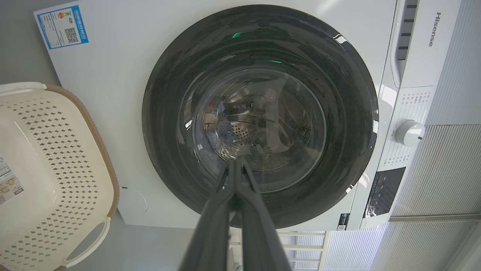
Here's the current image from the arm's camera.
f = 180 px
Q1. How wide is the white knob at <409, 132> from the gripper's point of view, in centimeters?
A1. 4.9

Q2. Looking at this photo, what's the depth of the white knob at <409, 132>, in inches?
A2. 13.3

